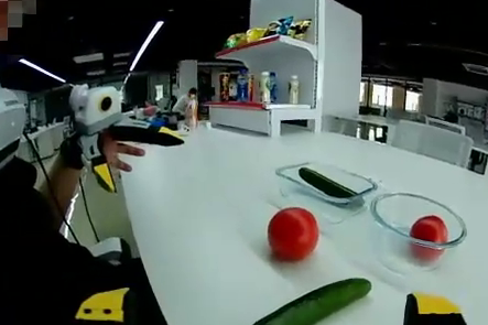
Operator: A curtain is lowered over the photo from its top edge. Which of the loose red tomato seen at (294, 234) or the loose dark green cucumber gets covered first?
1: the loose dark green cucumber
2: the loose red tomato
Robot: 2: the loose red tomato
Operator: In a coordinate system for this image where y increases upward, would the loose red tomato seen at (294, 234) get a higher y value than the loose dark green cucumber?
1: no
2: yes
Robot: 2: yes
